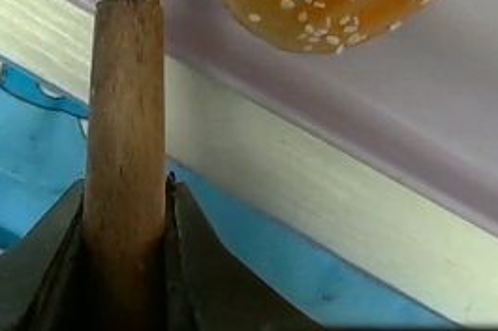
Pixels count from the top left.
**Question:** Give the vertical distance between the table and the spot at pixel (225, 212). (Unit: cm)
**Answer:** 0.0

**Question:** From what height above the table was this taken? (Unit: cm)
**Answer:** 16.2

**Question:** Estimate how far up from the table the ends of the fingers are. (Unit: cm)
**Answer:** 2.4

